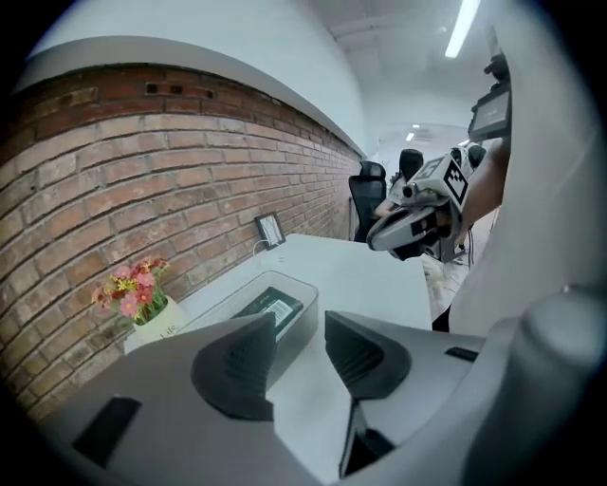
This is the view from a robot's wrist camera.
If I drew a straight line from point column 370, row 122 to point column 246, row 231, how long would it be in centimeters?

332.8

Checking: how far is point column 374, row 121 from my camera right now in centimeters?

219.0

Which of point column 265, row 266 or point column 370, row 122 is the shorter distance from the camera?

point column 265, row 266

Compute the depth of point column 336, row 116 in camera coordinates. In centimeters, please.

87.8

Determine the distance from point column 265, row 266 to point column 336, row 116. In centimeters, please.

119.7

